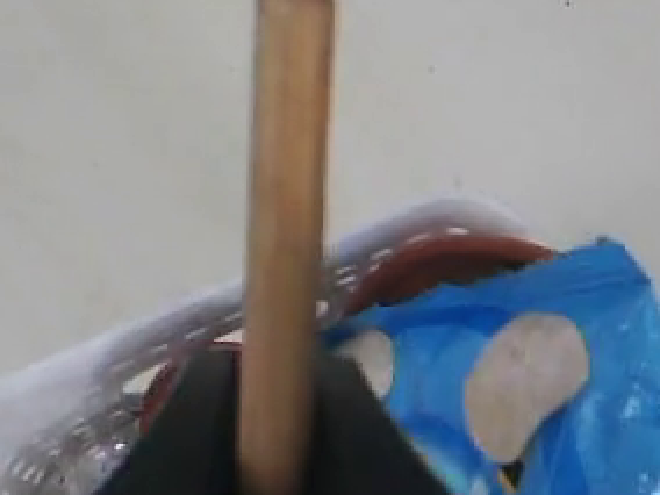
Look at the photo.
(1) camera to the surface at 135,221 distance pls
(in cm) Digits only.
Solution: 35.7
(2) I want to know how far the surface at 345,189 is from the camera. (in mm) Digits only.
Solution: 358
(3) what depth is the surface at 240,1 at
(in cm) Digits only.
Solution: 38.2
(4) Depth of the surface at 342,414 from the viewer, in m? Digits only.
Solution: 0.104
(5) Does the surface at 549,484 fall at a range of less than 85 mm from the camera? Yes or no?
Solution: No.
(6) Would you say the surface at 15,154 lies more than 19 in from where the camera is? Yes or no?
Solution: No.
